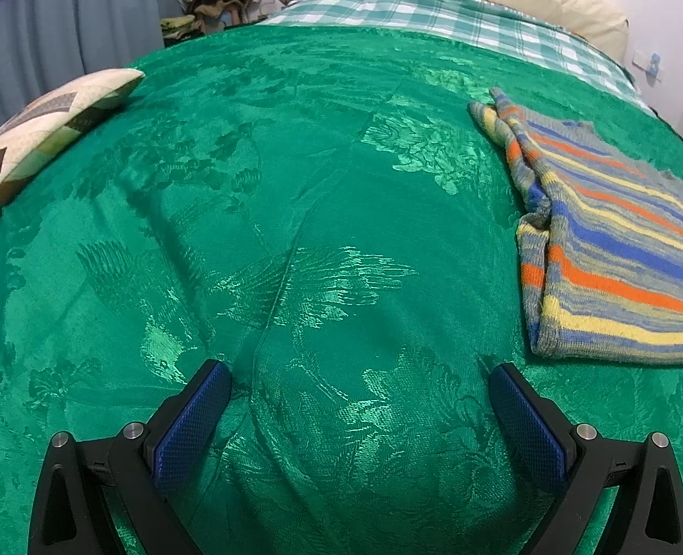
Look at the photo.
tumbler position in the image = tumbler not visible
measured depth of the green patterned bedspread at (273, 186) (inches) = 6.2
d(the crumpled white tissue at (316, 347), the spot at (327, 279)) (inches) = not visible
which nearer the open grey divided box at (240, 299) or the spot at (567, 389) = no open grey divided box in this image
